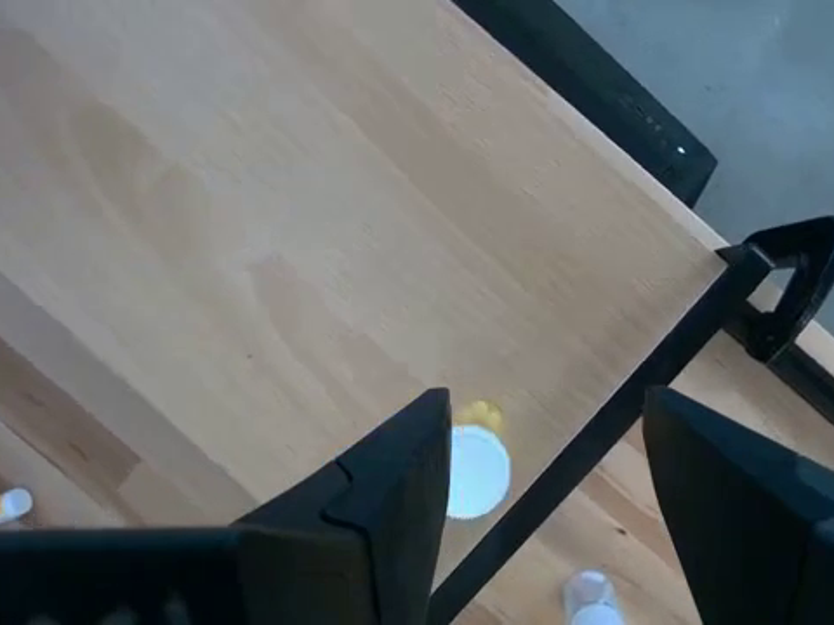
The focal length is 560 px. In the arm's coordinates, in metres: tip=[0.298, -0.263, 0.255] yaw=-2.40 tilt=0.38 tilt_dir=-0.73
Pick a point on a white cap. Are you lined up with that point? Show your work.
White cap: pixel (478, 453)
Going straight down, the gripper lands at: (541, 365)
Gap right in the picture ≈ -0.020 m
Gap up in the picture ≈ -0.021 m
Picture right, in the arm's axes = (cos(yaw), sin(yaw)) = (cos(-2.40), sin(-2.40)) = (-0.737, -0.675)
Picture up, in the arm's axes = (-sin(yaw), cos(yaw)) = (0.675, -0.737)
Move = gap right · picture right + gap up · picture up = -0.020 · (-0.737, -0.675) + (-0.021) · (0.675, -0.737) = (0.001, 0.029) m
Target = tip + move = (0.298, -0.263) + (0.001, 0.029) = (0.299, -0.234) m
Distance to move = √(0.001² + 0.029²) = 0.029 m
Lined up (within 0.02 m)? 0.029 ≥ 0.02, so no
